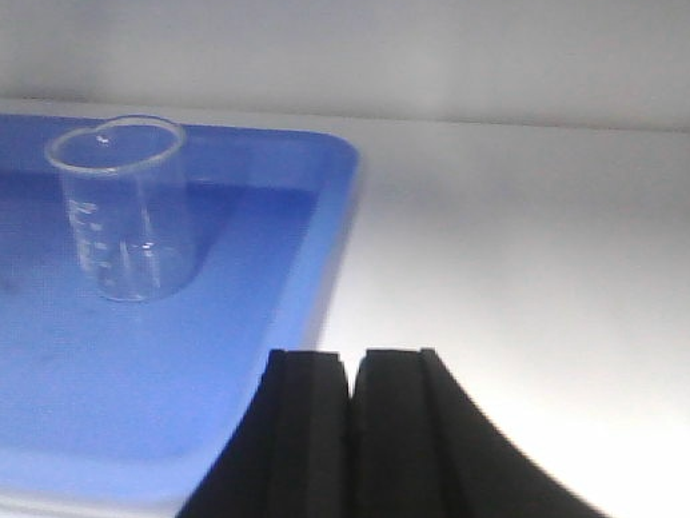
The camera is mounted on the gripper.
Measured point to point, the surface at (x=254, y=158) and the surface at (x=387, y=3) are 0.158m apart.
From the look of it, the surface at (x=418, y=250) is 0.364m from the camera.
distance from the surface at (x=418, y=250) to the surface at (x=156, y=383) is roughly 0.157m
